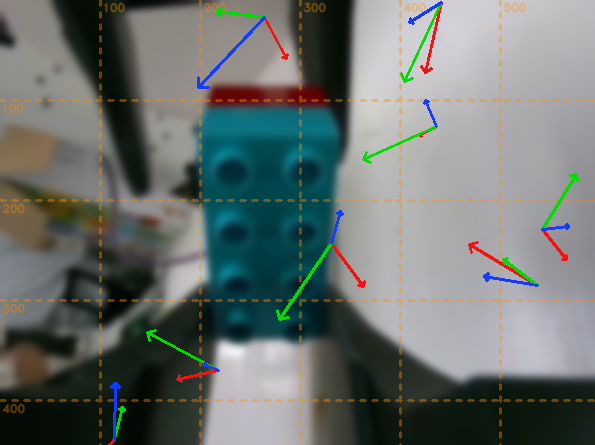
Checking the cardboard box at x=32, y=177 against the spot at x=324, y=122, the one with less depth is the spot at x=324, y=122.
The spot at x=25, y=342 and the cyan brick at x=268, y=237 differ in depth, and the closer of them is the cyan brick at x=268, y=237.
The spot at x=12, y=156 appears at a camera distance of 75.1 cm.
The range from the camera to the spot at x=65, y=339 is 105.5 cm.
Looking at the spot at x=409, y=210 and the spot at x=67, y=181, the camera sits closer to the spot at x=409, y=210.
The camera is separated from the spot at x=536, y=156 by 31.4 cm.
